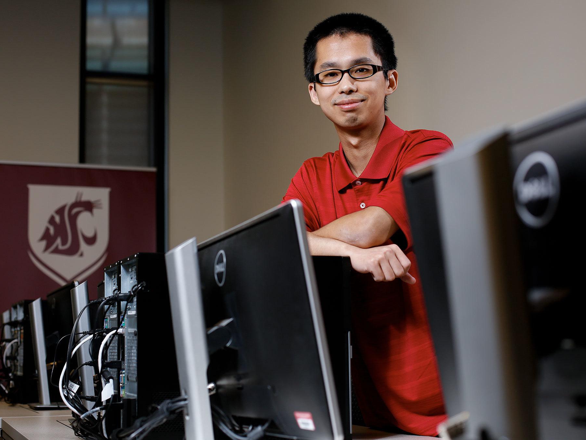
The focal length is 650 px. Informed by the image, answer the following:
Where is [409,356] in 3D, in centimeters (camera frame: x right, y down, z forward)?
(23, 27, 128)

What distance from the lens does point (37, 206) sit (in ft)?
15.3

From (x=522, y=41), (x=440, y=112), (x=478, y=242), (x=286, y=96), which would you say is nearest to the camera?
(x=478, y=242)

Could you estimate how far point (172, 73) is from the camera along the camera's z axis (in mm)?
5751

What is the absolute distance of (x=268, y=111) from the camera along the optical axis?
476 cm

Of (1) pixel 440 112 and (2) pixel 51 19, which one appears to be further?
(2) pixel 51 19

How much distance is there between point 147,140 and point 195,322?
5.01 m

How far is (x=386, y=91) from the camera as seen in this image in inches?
63.2

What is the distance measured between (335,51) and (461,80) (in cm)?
128

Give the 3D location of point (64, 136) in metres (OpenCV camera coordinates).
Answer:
(-1.90, -0.69, 5.37)

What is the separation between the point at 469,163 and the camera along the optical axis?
1.75 feet

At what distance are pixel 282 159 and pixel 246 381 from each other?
3.50 m

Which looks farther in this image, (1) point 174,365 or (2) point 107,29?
(2) point 107,29

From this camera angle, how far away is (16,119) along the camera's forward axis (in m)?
5.28

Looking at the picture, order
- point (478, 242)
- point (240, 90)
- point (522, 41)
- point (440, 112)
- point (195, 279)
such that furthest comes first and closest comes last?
point (240, 90), point (440, 112), point (522, 41), point (195, 279), point (478, 242)

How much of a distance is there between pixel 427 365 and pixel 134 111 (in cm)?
502

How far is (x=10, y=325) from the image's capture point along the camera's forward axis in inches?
122

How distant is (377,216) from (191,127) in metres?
4.66

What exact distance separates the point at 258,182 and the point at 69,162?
165 cm

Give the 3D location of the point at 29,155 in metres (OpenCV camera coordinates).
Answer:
(-2.15, -0.53, 5.26)

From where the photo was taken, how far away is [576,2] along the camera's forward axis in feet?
6.89

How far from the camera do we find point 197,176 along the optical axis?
572 centimetres
